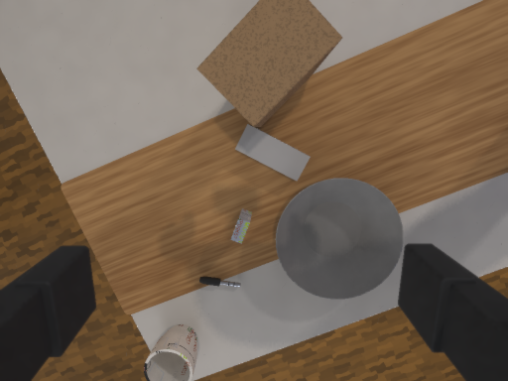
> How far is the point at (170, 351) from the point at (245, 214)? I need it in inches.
7.8 inches.
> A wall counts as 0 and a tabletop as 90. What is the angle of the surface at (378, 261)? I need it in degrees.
39°.
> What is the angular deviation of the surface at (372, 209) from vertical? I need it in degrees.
41°.
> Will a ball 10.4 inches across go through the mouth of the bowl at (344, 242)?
No.
